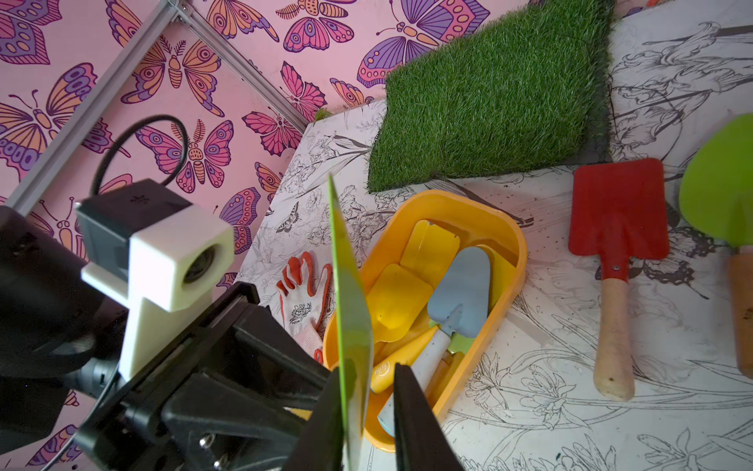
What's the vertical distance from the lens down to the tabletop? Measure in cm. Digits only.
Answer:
31.3
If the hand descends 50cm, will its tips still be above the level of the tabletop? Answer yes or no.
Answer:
No
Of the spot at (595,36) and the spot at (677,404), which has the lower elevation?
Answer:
spot at (677,404)
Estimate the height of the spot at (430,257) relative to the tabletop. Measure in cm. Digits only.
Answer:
1.9
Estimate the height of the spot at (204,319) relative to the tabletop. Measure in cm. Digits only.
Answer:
24.5
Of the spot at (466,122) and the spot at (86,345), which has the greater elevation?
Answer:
spot at (86,345)
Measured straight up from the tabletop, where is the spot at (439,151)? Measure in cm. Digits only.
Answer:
3.3
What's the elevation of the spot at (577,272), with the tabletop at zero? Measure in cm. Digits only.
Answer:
0.0
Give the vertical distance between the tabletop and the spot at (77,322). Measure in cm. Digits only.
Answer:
28.9
